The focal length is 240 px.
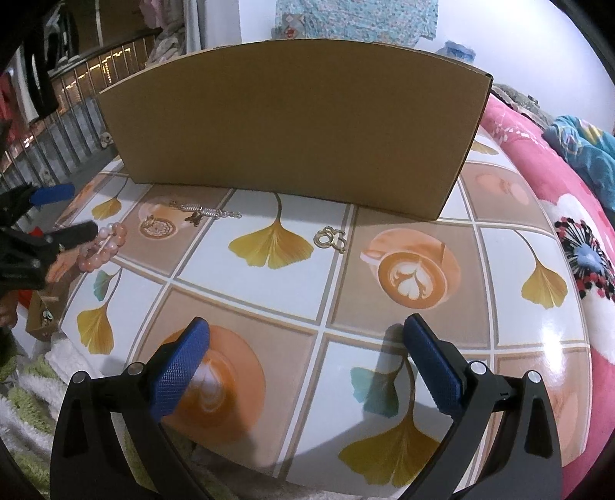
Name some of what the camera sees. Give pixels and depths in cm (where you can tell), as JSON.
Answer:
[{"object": "cardboard box", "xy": [291, 123], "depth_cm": 12.2}, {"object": "bead bracelet", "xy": [103, 248]}]

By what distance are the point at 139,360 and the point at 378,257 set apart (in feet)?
0.506

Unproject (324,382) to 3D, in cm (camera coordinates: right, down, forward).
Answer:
(0.9, 5.9, 9.7)

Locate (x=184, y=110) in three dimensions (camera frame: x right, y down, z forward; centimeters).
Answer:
(-8.2, -9.7, 12.3)

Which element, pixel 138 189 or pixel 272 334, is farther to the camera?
pixel 138 189

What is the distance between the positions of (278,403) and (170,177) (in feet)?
0.652

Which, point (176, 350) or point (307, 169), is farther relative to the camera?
point (307, 169)

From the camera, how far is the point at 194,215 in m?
0.164

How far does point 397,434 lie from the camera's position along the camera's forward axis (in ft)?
0.256

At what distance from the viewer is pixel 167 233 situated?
15.4 cm

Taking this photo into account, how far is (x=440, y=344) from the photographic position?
0.077 metres

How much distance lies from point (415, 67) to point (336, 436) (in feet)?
0.573

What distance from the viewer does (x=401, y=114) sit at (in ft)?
0.333

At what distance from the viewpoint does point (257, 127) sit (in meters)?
0.129

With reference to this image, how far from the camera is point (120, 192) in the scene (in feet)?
0.635

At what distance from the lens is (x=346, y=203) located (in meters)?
0.167

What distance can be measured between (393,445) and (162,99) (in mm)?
241

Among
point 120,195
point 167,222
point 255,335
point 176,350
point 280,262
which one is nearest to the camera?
point 176,350
